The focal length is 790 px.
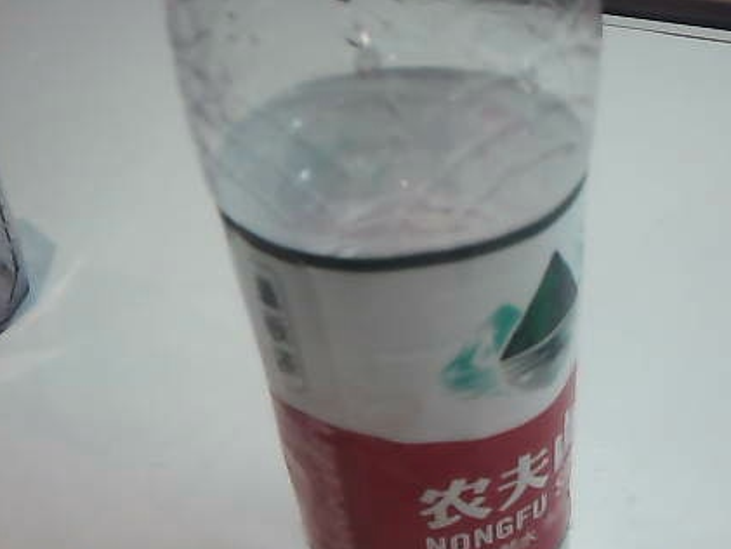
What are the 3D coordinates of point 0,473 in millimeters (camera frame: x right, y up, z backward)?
(-111, -61, -254)

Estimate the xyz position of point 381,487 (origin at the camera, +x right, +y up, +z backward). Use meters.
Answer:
(0.003, -0.036, -0.134)

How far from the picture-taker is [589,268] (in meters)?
0.298

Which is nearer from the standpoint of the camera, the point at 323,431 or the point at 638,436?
the point at 323,431

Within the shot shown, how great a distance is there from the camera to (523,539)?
0.149 meters

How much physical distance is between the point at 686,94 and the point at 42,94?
370 millimetres

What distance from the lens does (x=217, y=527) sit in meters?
0.226

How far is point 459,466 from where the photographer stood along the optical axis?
0.426ft

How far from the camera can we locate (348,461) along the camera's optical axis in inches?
5.22

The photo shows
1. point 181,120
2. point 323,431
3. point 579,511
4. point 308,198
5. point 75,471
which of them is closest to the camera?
point 308,198

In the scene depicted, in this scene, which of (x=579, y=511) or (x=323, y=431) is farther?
(x=579, y=511)

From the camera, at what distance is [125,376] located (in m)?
0.283

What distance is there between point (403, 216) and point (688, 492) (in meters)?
0.155

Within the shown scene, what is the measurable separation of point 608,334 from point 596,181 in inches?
4.04

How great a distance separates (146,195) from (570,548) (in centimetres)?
26.0

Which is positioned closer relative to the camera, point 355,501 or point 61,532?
point 355,501

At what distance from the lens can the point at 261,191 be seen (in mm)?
106

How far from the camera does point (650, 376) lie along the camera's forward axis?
0.249 m

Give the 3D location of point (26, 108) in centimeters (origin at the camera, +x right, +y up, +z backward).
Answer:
(-19.4, 9.5, -47.9)

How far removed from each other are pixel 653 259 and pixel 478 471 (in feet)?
0.637

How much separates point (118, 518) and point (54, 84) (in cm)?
34.8

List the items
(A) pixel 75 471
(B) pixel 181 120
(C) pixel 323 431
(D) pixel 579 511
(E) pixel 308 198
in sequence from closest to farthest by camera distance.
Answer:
(E) pixel 308 198 → (C) pixel 323 431 → (D) pixel 579 511 → (A) pixel 75 471 → (B) pixel 181 120

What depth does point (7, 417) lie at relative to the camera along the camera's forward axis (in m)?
0.273
